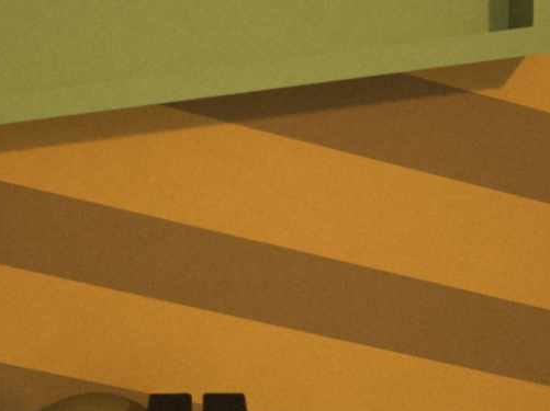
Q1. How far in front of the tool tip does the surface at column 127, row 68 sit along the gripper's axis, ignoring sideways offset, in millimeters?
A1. Looks like 29 millimeters.

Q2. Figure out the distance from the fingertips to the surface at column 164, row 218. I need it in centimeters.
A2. 5.0 centimeters away.

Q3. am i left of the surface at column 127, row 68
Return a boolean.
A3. False

